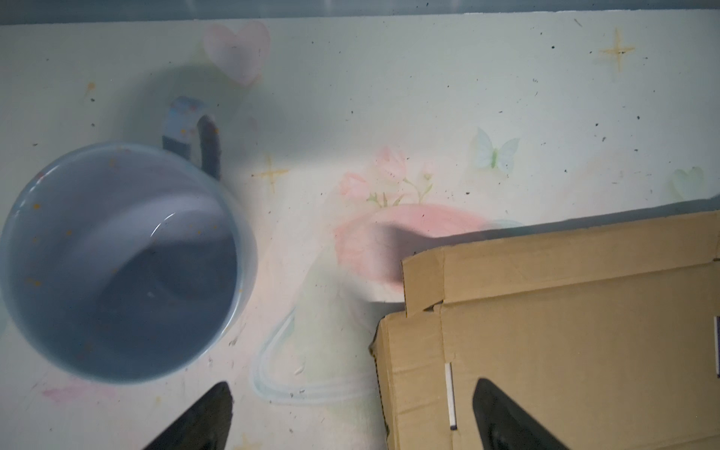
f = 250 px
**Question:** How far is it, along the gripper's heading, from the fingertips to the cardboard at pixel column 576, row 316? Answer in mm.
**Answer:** 117 mm.

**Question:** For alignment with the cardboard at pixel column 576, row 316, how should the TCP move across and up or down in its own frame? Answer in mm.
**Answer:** Right 210 mm, then down 76 mm.

